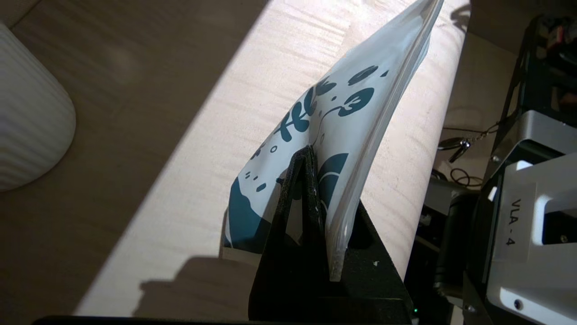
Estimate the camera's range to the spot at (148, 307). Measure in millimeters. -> 181
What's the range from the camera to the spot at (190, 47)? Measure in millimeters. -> 240
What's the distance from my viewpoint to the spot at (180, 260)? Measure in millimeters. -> 193
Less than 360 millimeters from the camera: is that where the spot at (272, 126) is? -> yep
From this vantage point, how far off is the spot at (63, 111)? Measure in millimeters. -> 186
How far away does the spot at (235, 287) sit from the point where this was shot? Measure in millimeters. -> 195
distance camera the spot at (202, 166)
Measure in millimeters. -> 213
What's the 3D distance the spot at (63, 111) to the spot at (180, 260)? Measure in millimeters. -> 122
